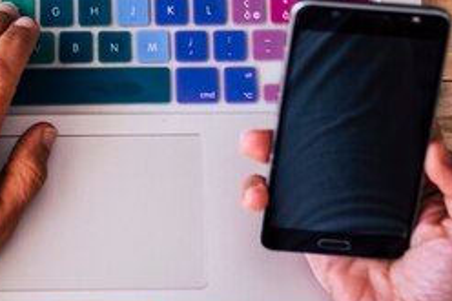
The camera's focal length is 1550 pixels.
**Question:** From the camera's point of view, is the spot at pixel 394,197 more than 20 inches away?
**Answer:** yes

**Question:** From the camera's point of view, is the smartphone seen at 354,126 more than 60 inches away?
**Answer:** no

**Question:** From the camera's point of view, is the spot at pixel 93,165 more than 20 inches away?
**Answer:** yes

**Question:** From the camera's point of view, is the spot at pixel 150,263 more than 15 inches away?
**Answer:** yes

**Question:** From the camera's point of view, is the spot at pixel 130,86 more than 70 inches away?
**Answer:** no

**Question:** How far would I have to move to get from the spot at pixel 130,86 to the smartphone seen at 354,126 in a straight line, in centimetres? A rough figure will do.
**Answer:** 11 centimetres

